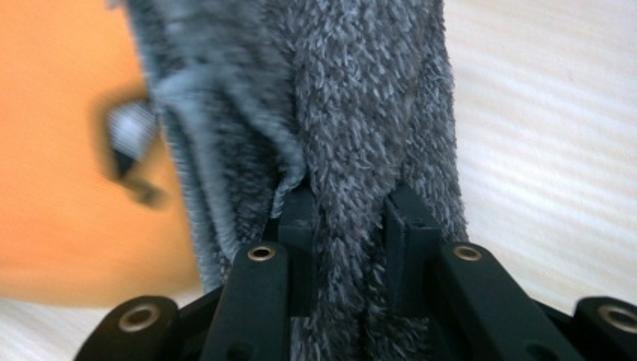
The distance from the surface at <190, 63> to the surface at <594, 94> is 199 millimeters.
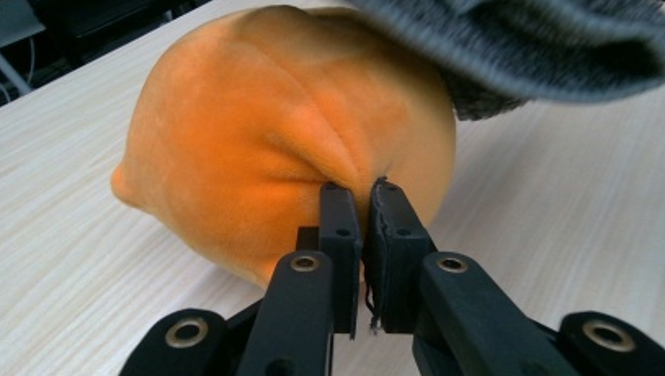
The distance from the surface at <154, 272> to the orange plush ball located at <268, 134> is 145 millimeters.
